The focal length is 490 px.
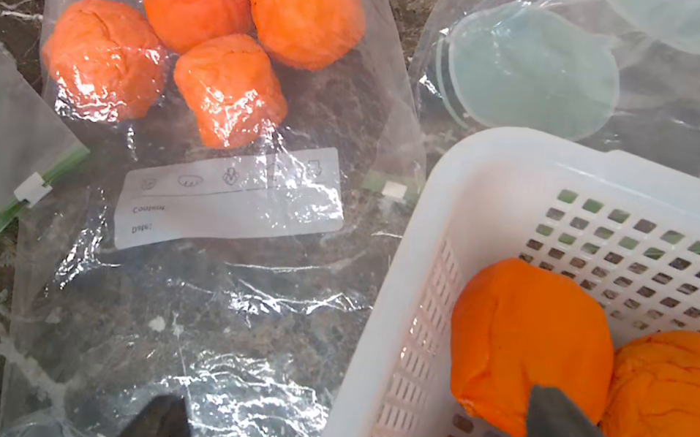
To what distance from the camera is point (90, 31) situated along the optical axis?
0.284m

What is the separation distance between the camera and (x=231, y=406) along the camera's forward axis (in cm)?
28.2

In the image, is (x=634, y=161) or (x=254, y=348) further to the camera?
(x=254, y=348)

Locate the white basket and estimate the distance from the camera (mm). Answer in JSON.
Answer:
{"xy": [643, 185], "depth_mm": 190}

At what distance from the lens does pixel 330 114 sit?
32.7cm

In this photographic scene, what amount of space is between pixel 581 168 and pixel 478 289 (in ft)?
0.221

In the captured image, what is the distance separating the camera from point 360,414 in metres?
0.176

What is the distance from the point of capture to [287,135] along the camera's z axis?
0.325m

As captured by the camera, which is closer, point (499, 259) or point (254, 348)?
point (499, 259)

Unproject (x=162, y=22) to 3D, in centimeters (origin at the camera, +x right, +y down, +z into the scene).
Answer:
(-11.6, -11.5, 29.3)

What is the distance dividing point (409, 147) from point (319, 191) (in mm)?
63

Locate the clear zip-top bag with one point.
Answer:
[234, 326]

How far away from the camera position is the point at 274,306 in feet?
0.966

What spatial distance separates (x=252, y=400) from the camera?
28.2 centimetres

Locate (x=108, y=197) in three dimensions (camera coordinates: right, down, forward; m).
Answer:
(-0.156, -0.014, 0.322)

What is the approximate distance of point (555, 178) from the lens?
0.199 m

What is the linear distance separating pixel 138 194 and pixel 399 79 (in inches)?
7.35

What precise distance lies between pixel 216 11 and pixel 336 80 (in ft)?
0.295

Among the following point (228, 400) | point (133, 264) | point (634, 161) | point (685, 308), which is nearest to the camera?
point (634, 161)
